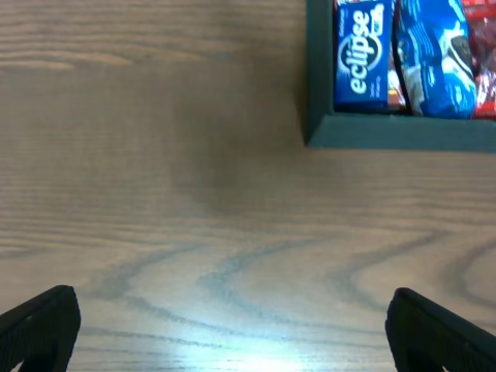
Question: how much further does the gripper need to advance to be level with the small blue packet at (432, 30)
Options: 36cm | 105cm | 22cm | 62cm
Answer: 22cm

Question: What left/right and up/down correction puts the small blue packet at (432, 30) dead ahead of the jaws?
Options: left 16cm / up 7cm | right 16cm / down 7cm | left 16cm / down 7cm | right 16cm / up 7cm
Answer: right 16cm / up 7cm

